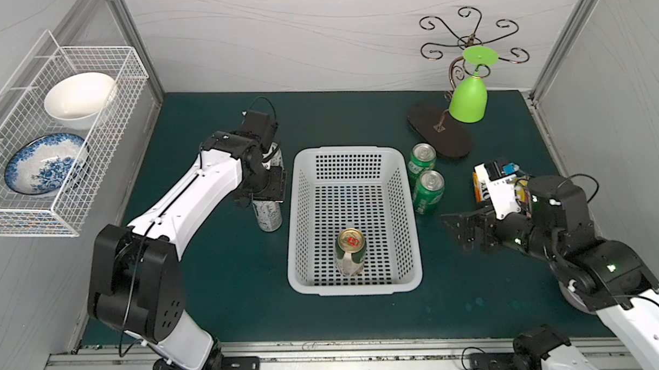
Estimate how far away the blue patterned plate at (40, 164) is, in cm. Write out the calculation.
Endpoints: (24, 194), (55, 133)
True span ≈ 10.5 cm
Span in the image = √((55 - 24)² + (194 - 133)²) = 68 px
Focal length ≈ 400 px
Distance = focal length · true span / span in the image = 400 · 10.5 / 68 = 61.8 cm
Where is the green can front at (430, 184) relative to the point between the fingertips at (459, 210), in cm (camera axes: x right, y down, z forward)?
-1.0, -2.4, 18.1
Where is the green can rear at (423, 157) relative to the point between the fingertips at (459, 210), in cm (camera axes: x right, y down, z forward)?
-1.5, -8.4, 23.1
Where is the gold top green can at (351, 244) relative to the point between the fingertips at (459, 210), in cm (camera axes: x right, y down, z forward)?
-19.6, 8.5, 7.8
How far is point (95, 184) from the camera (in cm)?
64.2
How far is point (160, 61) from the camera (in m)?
1.174
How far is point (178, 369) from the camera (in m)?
0.633
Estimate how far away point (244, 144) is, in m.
0.628
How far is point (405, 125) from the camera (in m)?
1.184
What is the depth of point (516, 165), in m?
0.613
